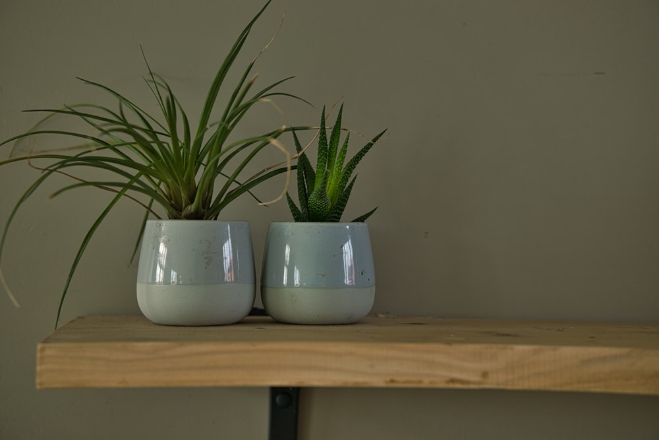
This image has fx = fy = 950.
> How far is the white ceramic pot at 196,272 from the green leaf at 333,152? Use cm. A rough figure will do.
That's roughly 15 cm.
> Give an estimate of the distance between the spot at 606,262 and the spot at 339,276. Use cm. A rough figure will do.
It comes to 26 cm.
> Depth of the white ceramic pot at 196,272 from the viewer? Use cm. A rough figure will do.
The depth is 72 cm.
